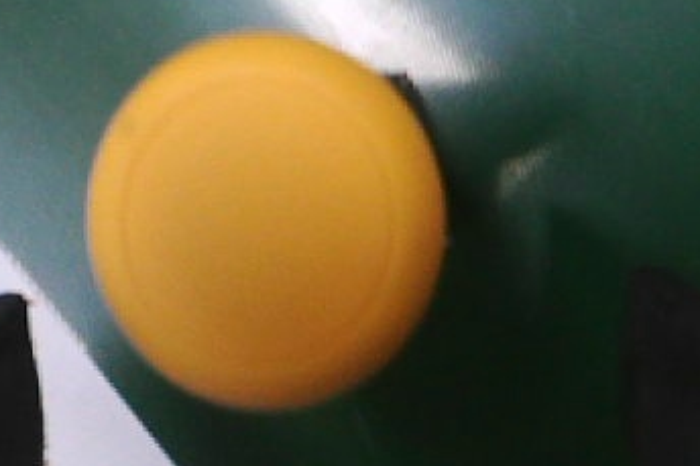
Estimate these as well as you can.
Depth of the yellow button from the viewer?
4.6 inches.
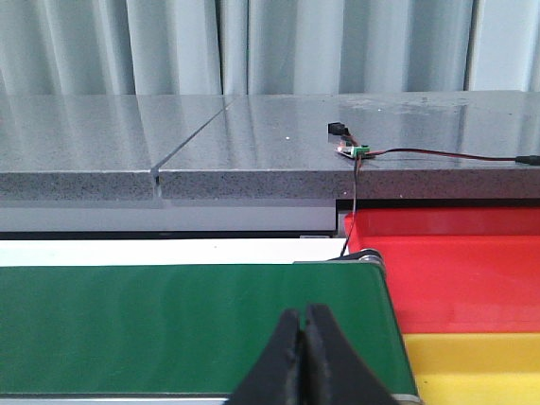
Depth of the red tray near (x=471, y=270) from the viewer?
20.5 inches.
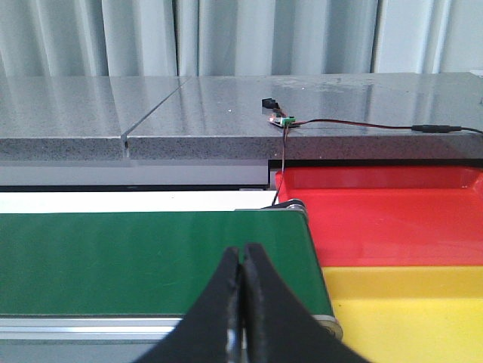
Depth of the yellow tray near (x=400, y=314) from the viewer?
13.8 inches.
